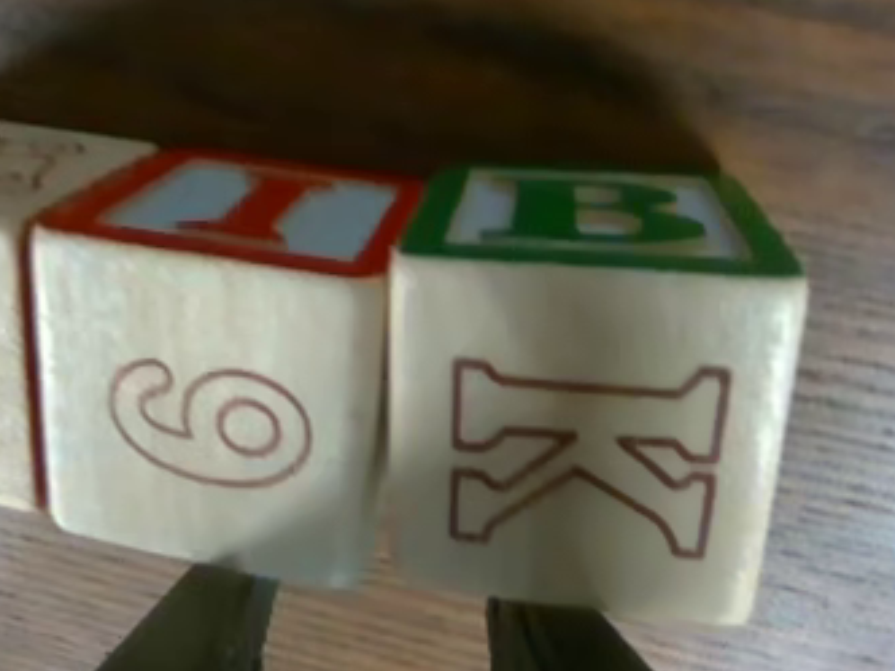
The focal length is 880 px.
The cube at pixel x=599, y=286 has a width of 3.0 cm.
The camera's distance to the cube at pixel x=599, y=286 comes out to 6.3 cm.
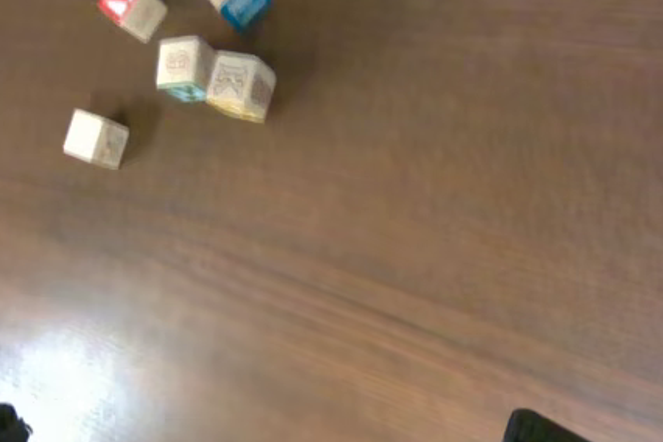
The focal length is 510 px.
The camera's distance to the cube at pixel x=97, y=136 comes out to 35.6 cm.
